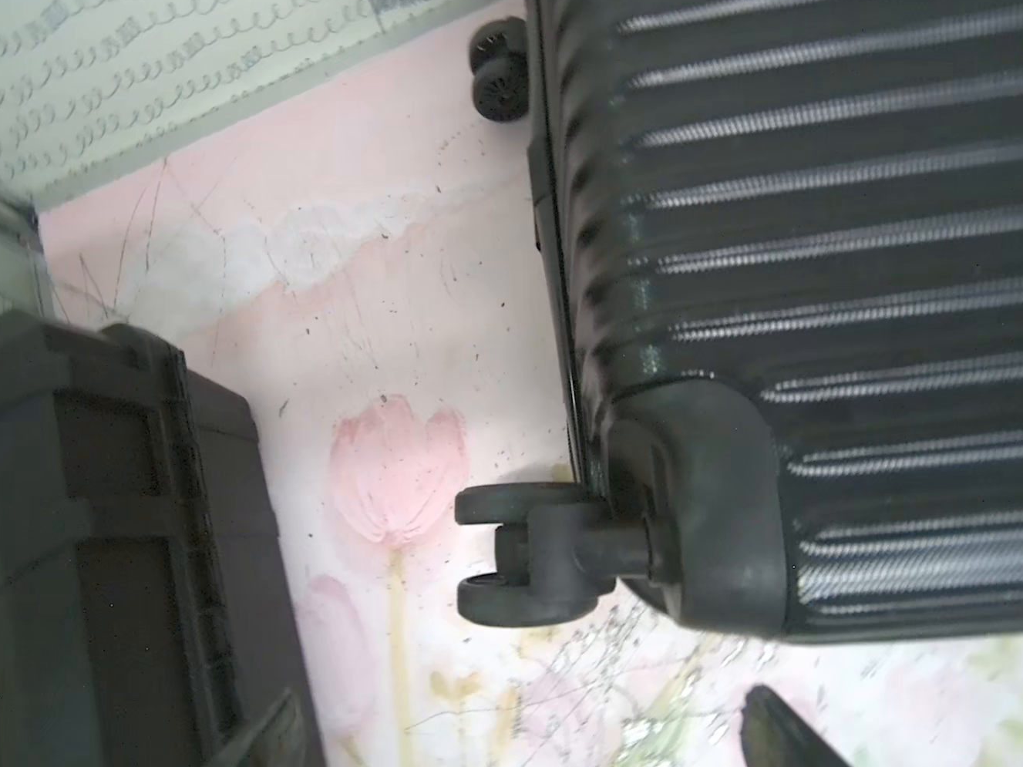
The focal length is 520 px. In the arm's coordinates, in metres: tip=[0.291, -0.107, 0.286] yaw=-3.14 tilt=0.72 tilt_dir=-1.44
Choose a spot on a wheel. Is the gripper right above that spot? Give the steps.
Wheel: at (505, 611)
Going straight down, the gripper lands at: (569, 610)
Error right in the picture ≈ -0.015 m
Error up in the picture ≈ 0.013 m
Picture right, in the arm's axes = (cos(yaw), sin(yaw)) = (cos(-3.14), sin(-3.14)) = (-1.000, -0.002)
Picture up, in the arm's axes = (-sin(yaw), cos(yaw)) = (0.002, -1.000)
Move = error right * picture right + error up * picture up = -0.015 * (-1.000, -0.002) + 0.013 * (0.002, -1.000) = (0.015, -0.013) m
New position = tip + move = (0.291, -0.107) + (0.015, -0.013) = (0.306, -0.120) m
Length of the move = sqrt(0.015^2 + (-0.013)^2) = 0.01985 m
Lined up (within 0.02 m)? 0.01985 < 0.02, so yes
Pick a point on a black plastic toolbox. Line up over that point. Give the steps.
Black plastic toolbox: at (79, 627)
Going straight down, the gripper lands at: (569, 610)
Error right in the picture ≈ -0.207 m
Error up in the picture ≈ 0.002 m
Picture right, in the arm's axes = (cos(yaw), sin(yaw)) = (cos(-3.14), sin(-3.14)) = (-1.000, -0.002)
Picture up, in the arm's axes = (-sin(yaw), cos(yaw)) = (0.002, -1.000)
Move = error right * picture right + error up * picture up = -0.207 * (-1.000, -0.002) + 0.002 * (0.002, -1.000) = (0.207, -0.002) m
New position = tip + move = (0.291, -0.107) + (0.207, -0.002) = (0.498, -0.109) m
Length of the move = sqrt(0.207^2 + (-0.002)^2) = 0.207 m
Lined up before the move (within 0.02 m)? 0.207 >= 0.02, so no
